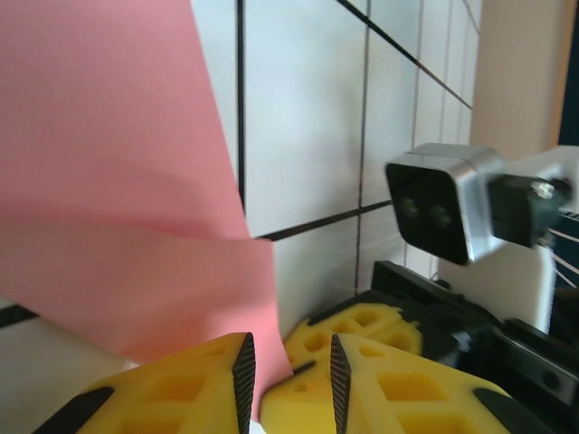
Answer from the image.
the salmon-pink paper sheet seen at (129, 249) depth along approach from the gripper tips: 0.005 m
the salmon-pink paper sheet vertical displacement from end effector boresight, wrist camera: 0.027 m up
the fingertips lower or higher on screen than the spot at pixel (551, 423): higher
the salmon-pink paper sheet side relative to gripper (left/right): left
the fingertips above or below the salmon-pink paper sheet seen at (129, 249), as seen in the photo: below
